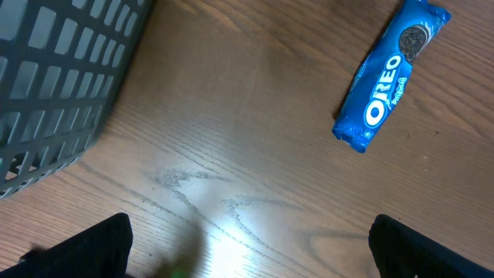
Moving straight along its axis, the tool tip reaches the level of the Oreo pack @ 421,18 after 10 in.
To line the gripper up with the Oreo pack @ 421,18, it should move 8 in to the right and 3 in up.
